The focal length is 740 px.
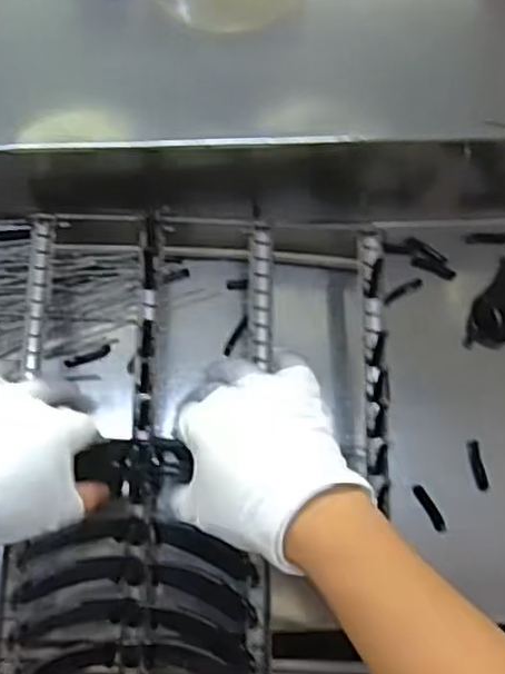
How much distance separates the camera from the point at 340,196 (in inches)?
23.79

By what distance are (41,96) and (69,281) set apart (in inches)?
8.71

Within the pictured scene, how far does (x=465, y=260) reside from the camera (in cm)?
60.1

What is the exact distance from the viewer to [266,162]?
599mm

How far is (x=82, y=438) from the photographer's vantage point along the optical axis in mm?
434

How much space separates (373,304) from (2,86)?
396mm

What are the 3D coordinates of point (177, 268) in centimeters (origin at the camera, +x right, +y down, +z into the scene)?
(-6.1, -5.6, 58.9)

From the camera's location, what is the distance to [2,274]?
1.836 ft

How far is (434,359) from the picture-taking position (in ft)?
1.944

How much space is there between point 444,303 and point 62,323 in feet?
0.983

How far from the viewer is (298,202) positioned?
0.611 m

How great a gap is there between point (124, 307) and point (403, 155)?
261 mm

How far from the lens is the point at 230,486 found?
16.23 inches

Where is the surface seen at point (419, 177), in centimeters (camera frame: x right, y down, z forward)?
(13.8, -13.3, 61.4)

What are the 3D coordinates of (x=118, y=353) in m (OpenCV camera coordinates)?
(-0.104, 0.012, 0.567)

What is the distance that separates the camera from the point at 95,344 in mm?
562

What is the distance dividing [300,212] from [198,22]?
0.173 m

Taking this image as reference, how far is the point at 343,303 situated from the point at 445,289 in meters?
0.084
